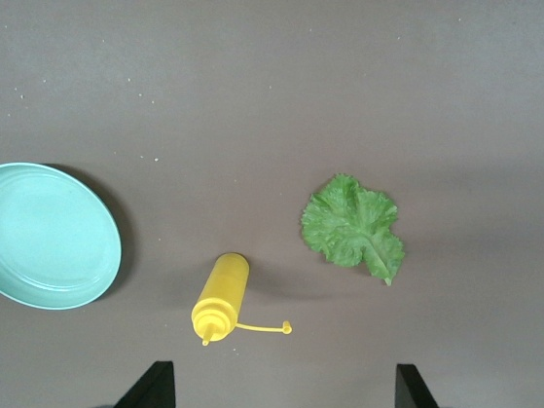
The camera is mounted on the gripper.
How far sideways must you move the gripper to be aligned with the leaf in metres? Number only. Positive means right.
0.057
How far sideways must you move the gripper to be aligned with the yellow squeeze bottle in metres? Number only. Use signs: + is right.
-0.085
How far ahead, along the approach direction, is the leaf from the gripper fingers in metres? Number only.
0.336
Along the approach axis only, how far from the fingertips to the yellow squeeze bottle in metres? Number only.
0.217
